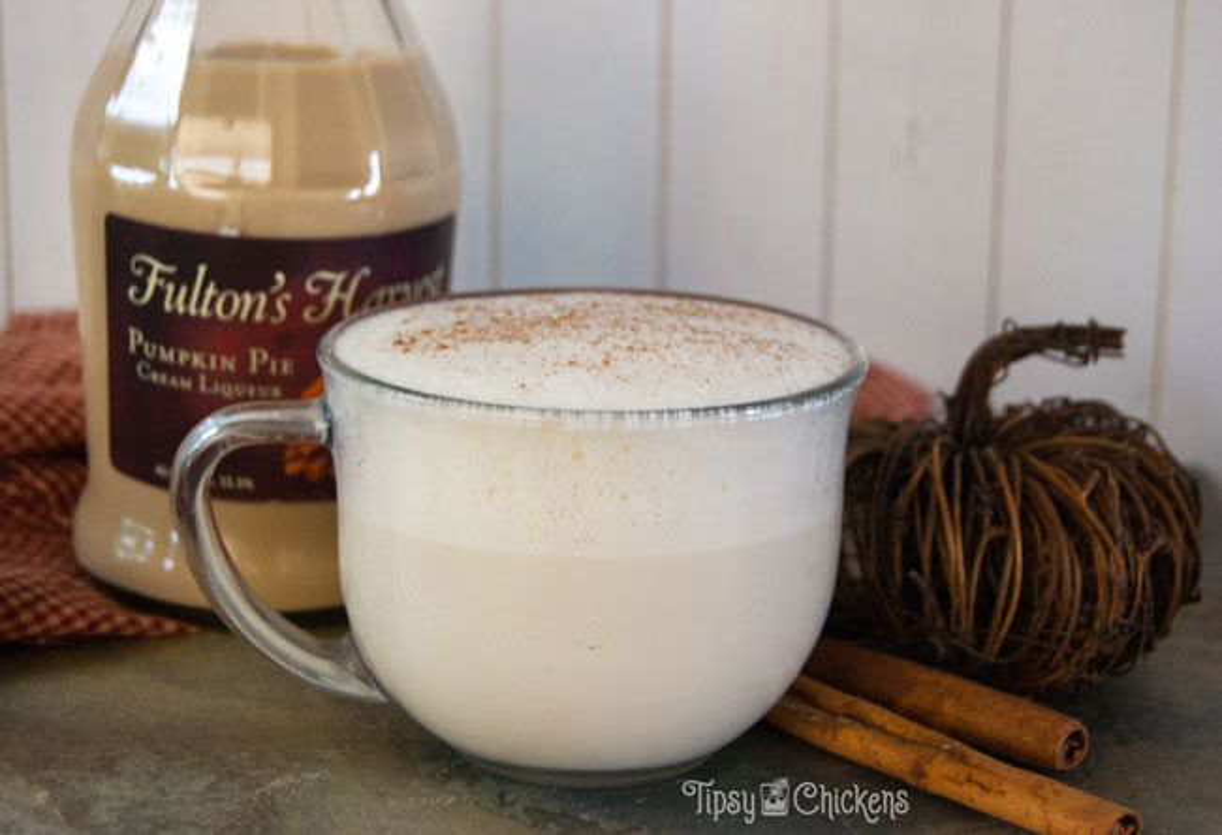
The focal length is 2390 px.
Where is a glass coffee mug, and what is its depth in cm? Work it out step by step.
Position in the image: (555, 557)
Opposite edges: (183, 535), (831, 568)
Size in the image = sqrt((831 - 183)^2 + (568 - 535)^2) = 649 px
True size ≈ 12.1 cm
Depth = focal length * true size / size in the image = 2390 * 12.1 / 649 = 44.6 cm
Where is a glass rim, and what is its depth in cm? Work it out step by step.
Position in the image: (711, 410)
Opposite edges: (316, 354), (865, 373)
Size in the image = sqrt((865 - 316)^2 + (373 - 354)^2) = 549 px
True size ≈ 10.4 cm
Depth = focal length * true size / size in the image = 2390 * 10.4 / 549 = 45.3 cm
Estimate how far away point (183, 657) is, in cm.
53.3
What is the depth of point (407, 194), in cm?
54.0
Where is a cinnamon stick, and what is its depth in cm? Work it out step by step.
Position in the image: (955, 706)
Opposite edges: (813, 653), (1083, 755)
Size in the image = sqrt((1083 - 813)^2 + (755 - 653)^2) = 289 px
True size ≈ 5.9 cm
Depth = focal length * true size / size in the image = 2390 * 5.9 / 289 = 48.8 cm
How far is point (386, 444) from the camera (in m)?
0.446
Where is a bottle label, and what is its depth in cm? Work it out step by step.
Position in the image: (241, 335)
Opposite edges: (113, 403), (452, 226)
Size in the image = sqrt((452 - 113)^2 + (403 - 226)^2) = 382 px
True size ≈ 8.4 cm
Depth = focal length * true size / size in the image = 2390 * 8.4 / 382 = 52.6 cm
